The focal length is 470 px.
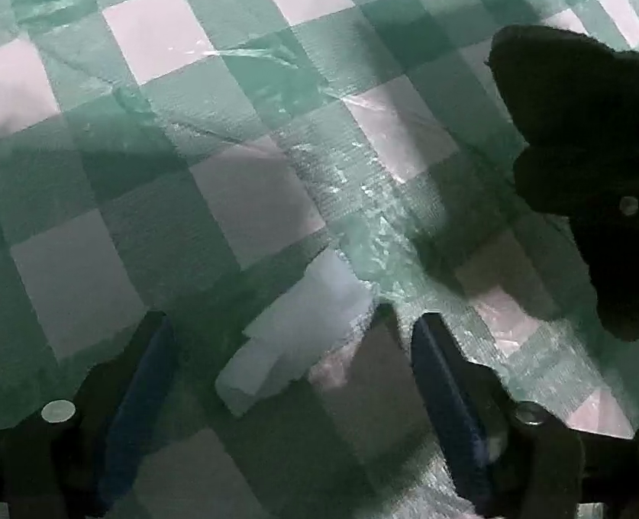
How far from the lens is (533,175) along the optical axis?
11.6 cm

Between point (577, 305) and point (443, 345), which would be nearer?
point (443, 345)

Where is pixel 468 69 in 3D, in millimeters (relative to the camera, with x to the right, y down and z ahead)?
(60, -74, 168)

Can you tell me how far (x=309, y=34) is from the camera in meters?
0.153

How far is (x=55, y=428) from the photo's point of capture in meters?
0.071

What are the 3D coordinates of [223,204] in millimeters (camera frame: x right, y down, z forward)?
(-28, -16, 136)

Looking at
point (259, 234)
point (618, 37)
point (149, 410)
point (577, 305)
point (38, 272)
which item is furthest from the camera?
point (618, 37)

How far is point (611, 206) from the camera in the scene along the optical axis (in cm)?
9.3

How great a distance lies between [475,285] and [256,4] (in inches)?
4.91

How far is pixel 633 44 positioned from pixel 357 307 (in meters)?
0.215

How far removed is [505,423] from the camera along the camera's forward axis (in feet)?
0.257

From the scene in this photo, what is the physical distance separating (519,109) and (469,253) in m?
0.055

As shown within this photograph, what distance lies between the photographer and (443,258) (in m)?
0.151

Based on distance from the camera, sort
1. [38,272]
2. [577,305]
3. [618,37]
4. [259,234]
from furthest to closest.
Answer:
[618,37] → [577,305] → [259,234] → [38,272]

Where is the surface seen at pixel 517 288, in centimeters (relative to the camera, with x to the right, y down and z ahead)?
(6.9, 1.1, 15.4)

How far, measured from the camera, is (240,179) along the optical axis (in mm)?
138

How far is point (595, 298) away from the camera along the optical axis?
0.159 m

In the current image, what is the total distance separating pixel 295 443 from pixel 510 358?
0.076m

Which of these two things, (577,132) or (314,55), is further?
(314,55)

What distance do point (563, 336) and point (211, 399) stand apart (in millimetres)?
122

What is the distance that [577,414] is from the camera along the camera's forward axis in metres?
0.146

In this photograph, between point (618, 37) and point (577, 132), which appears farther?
point (618, 37)

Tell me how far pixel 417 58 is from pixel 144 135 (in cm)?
10.4
